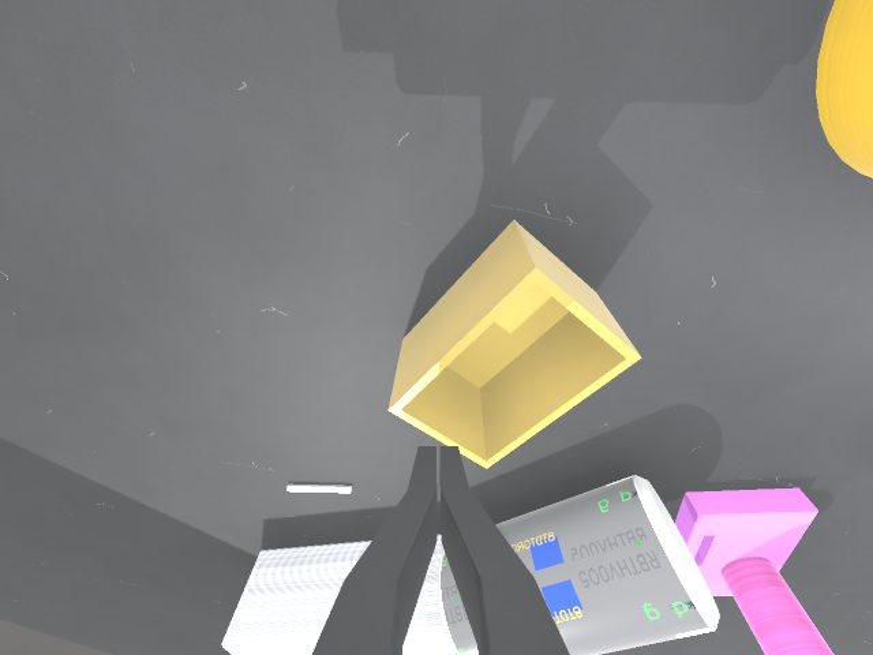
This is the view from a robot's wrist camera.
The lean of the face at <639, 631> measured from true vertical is 79°.
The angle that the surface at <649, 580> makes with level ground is 46°.
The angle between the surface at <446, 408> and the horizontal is 90°.
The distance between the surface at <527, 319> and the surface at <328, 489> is 0.153 m.
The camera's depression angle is 58°.
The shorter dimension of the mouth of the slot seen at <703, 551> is 0.006 m.
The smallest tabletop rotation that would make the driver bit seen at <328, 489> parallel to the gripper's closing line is 0°.
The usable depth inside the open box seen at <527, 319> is 0.041 m.
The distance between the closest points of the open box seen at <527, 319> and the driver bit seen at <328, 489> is 0.101 m.
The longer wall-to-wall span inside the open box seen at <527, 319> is 0.062 m.
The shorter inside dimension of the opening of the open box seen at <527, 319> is 0.039 m.
